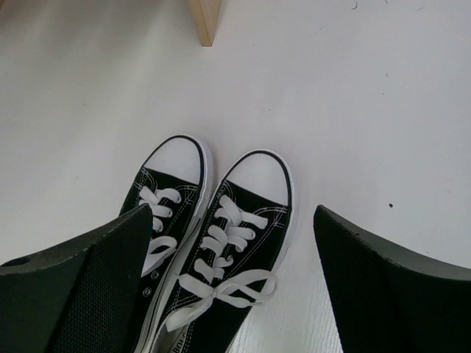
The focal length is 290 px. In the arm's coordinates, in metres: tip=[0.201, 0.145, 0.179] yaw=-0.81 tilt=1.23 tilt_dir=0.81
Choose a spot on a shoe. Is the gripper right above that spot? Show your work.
Shoe: at (174, 180)
Spot straight below the gripper: (254, 243)
Gap right in the image: about -0.080 m
Gap up in the image: about 0.062 m
Image right, in the arm's axes = (cos(yaw), sin(yaw)) = (cos(-0.81), sin(-0.81)) = (0.689, -0.724)
Image up, in the arm's axes = (-sin(yaw), cos(yaw)) = (0.724, 0.689)
Move = gap right * image right + gap up * image up = -0.080 * (0.689, -0.724) + 0.062 * (0.724, 0.689) = (-0.010, 0.101) m
New position = tip + move = (0.201, 0.145) + (-0.010, 0.101) = (0.191, 0.246) m
Distance to move = sqrt((-0.010)^2 + 0.101^2) = 0.101 m
Lined up (within 0.02 m)? 0.101 >= 0.02, so no
